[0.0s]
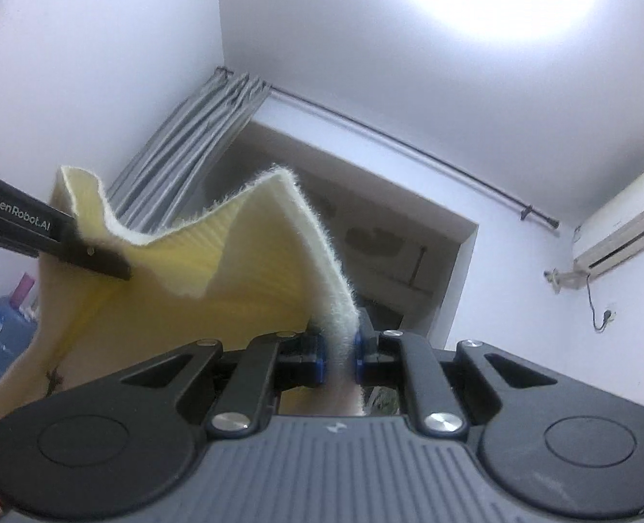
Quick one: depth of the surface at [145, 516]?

3.7 centimeters

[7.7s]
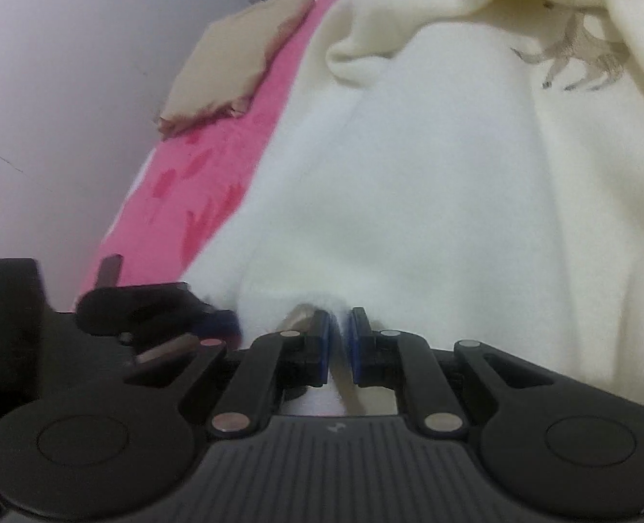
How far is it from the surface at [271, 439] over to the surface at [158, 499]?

2.2 centimeters

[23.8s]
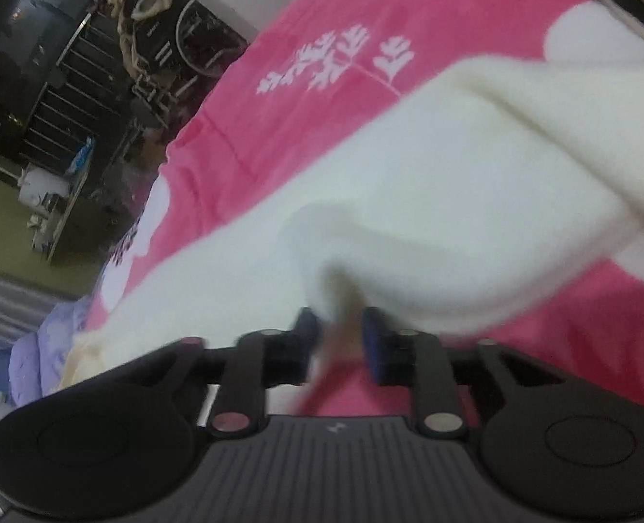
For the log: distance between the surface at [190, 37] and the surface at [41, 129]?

177.8 centimeters

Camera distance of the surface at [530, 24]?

12.8 centimeters

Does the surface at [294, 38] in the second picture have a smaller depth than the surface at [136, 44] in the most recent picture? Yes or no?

Yes

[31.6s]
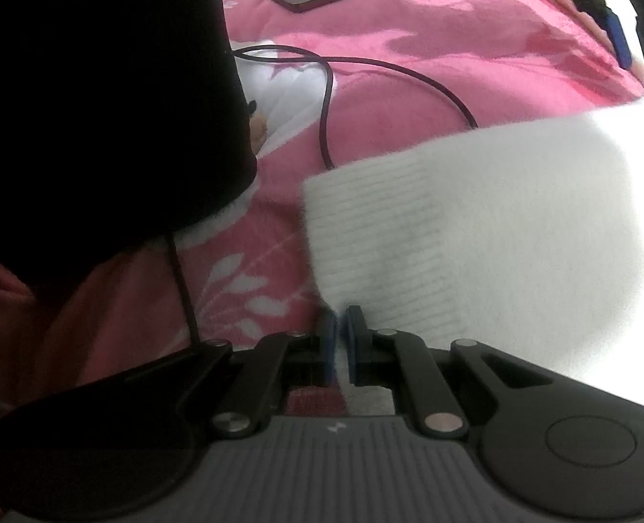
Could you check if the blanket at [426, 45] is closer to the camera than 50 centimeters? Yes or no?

Yes

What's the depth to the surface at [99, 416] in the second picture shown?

5.5 centimeters

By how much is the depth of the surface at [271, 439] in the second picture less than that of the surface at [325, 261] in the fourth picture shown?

9.4 centimeters

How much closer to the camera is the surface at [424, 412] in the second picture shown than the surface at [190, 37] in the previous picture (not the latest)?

127.3 centimeters

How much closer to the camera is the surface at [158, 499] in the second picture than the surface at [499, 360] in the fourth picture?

4.0 centimeters

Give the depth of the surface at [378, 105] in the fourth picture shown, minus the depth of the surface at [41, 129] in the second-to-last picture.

-184.7 centimeters

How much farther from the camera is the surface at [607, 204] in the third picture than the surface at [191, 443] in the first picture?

3.9 centimeters

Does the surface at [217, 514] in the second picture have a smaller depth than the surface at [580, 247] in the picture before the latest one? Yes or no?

Yes

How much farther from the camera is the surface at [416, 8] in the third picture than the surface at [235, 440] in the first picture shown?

13.6 centimeters

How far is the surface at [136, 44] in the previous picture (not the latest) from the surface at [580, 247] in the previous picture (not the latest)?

184.8 centimeters

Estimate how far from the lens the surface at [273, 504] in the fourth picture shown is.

4.2 centimeters

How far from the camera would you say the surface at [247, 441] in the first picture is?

5.4 centimeters

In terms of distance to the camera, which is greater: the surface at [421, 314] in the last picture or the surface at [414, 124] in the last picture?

The surface at [414, 124] in the last picture

